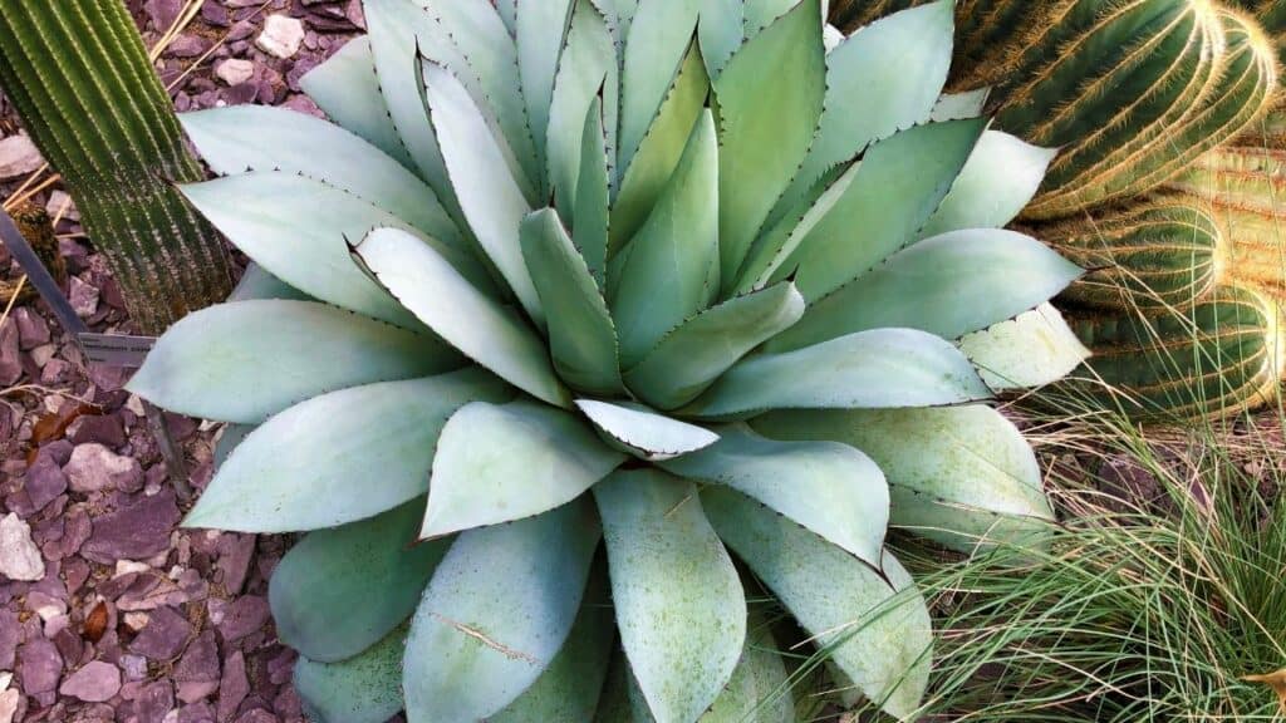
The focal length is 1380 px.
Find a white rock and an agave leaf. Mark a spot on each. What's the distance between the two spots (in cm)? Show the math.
White rock: at (101, 468), depth: about 115.2 cm
Agave leaf: at (275, 359), depth: about 88.6 cm
Gap across the image: about 23.4 cm
Depth gap = 115.2 - 88.6 = 26.6 cm
Distance = sqrt(gap across the image^2 + depth gap^2) = sqrt(23.4^2 + 26.6^2) = 35.4 cm
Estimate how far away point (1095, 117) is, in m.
1.222
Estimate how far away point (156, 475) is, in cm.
115.9
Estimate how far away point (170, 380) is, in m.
0.866
